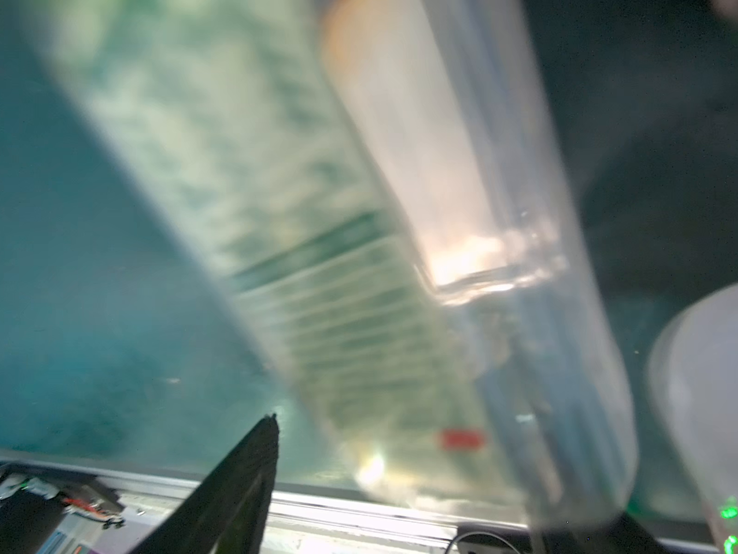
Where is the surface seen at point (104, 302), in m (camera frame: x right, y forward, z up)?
(-0.137, 0.173, -0.012)

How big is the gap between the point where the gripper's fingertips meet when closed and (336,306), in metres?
0.050

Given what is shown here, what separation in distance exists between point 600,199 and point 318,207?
0.084m

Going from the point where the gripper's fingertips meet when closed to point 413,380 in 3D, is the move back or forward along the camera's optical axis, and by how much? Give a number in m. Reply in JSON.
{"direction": "forward", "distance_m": 0.047}

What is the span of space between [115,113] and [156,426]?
233mm

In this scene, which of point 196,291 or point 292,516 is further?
point 292,516

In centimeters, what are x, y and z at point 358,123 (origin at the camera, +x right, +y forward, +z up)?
(-0.3, 8.6, 4.1)

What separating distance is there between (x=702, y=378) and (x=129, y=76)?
213 mm

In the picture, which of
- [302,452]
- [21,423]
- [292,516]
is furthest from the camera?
[21,423]

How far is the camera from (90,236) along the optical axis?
14.5 centimetres

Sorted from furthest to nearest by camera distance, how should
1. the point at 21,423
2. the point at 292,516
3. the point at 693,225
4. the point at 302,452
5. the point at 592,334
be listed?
the point at 21,423, the point at 292,516, the point at 302,452, the point at 592,334, the point at 693,225

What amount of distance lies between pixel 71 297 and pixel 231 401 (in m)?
0.100

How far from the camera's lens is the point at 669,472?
139 millimetres

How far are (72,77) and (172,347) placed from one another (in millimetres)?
126

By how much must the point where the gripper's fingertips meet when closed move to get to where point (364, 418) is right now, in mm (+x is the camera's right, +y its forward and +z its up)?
(-8, 77, -27)

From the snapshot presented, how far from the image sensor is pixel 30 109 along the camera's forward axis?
0.113 meters

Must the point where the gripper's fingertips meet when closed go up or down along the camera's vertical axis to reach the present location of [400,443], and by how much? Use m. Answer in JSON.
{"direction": "down", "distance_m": 0.043}

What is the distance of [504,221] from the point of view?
3.57 inches

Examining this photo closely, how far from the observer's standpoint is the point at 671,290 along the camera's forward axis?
0.090m

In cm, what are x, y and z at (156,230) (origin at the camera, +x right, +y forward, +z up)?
(-8.6, 13.2, 1.8)

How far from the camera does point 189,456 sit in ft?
0.924

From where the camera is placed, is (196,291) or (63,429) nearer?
(196,291)

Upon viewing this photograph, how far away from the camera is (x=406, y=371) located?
0.142 m

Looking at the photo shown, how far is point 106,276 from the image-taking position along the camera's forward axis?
160 millimetres

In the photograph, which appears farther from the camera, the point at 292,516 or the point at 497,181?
the point at 292,516

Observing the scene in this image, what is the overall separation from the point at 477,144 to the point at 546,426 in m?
0.124

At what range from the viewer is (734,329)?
0.092m
